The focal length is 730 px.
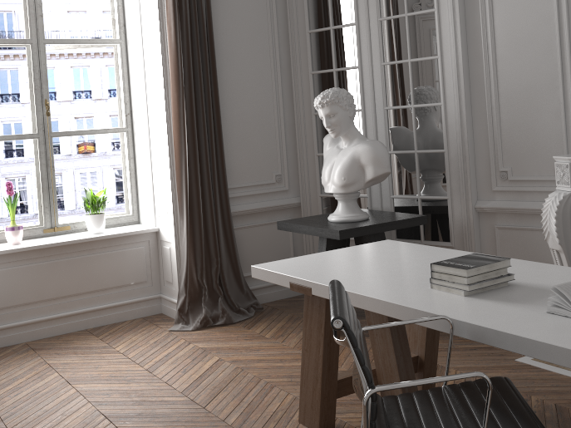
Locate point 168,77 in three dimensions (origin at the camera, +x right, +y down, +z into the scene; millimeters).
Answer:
(-890, -1031, 5498)

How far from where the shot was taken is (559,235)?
4230 mm

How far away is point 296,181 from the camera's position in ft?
20.4

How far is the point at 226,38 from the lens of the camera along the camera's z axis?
227 inches

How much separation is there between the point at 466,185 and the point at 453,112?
517 millimetres

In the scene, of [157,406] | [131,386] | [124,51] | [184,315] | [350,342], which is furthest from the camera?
[124,51]

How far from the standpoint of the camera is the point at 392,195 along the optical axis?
18.1ft

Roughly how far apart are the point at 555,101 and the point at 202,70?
2570 millimetres

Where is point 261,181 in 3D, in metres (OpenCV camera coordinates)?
(-0.20, -0.27, 6.02)

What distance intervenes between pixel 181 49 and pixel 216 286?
180cm

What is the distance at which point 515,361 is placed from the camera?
4.32m

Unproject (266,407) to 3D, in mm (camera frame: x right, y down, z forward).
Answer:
(-98, 986, 3911)

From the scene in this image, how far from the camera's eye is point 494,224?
508cm

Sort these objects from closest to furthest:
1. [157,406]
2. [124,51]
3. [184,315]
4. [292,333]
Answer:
[157,406] < [292,333] < [184,315] < [124,51]

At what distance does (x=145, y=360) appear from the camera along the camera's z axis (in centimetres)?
483

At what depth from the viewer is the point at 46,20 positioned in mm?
8391

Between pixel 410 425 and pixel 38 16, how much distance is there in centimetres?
457

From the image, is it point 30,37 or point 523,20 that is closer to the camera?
point 523,20

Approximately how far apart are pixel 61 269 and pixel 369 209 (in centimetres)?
234

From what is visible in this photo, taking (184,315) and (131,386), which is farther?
(184,315)

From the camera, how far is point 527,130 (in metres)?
4.81

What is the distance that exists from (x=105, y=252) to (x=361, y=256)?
264 centimetres

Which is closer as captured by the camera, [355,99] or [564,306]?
[564,306]
